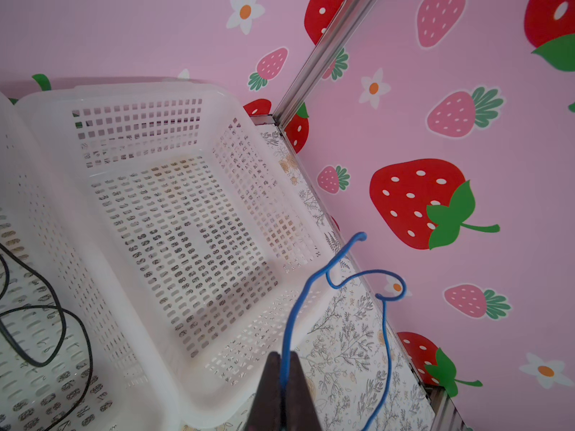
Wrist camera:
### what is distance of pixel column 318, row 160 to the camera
~60.1 centimetres

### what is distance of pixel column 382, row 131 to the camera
~47.7 centimetres

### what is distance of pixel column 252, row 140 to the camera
~38.0 centimetres

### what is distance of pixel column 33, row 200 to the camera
~22.5 centimetres

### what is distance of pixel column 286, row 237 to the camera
~39.6 centimetres

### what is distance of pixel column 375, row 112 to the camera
~47.7 centimetres

